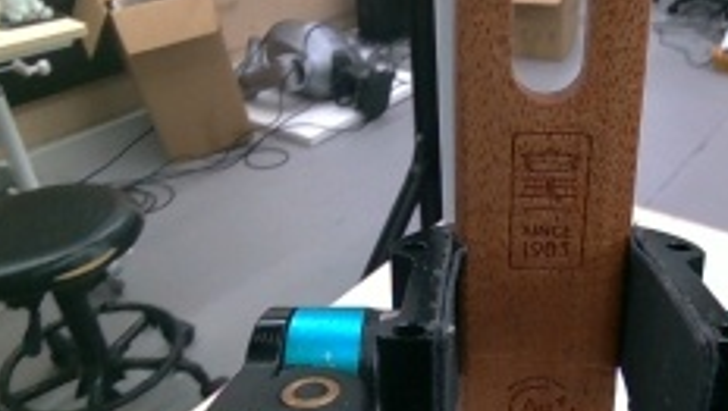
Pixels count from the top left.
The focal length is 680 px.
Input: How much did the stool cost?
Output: The photo doesn't show what the stool cost, so I can't tell.
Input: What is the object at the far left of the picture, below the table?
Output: It is a black stool with a round seat.
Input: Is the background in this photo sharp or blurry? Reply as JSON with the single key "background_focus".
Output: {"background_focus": "blurry"}
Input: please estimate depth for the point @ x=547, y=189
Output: approx. 0.09m
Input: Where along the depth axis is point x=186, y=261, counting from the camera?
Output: approx. 1.85m
